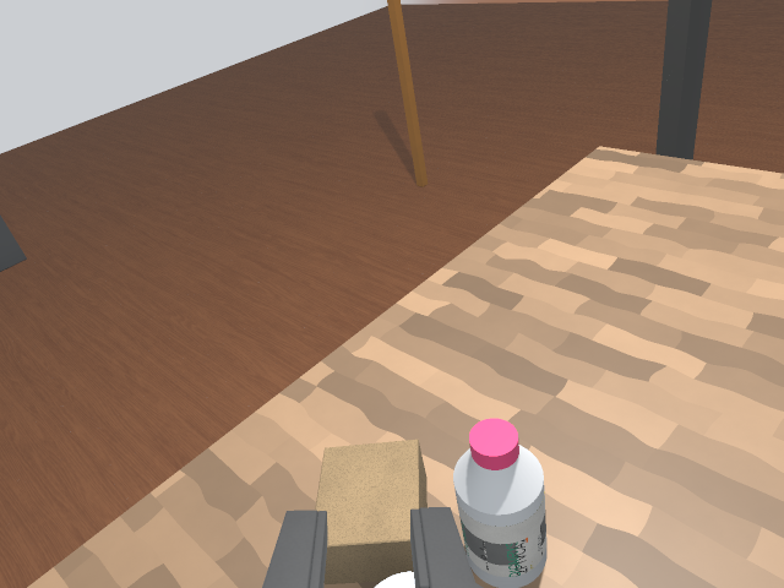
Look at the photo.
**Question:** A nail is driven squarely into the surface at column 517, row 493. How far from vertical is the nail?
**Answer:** 57°.

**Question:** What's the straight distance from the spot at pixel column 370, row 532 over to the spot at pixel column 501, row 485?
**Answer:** 10.6 cm.

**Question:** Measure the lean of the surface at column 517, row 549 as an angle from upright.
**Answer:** 0°.

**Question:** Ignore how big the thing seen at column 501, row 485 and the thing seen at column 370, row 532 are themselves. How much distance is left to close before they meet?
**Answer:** 2.8 cm.

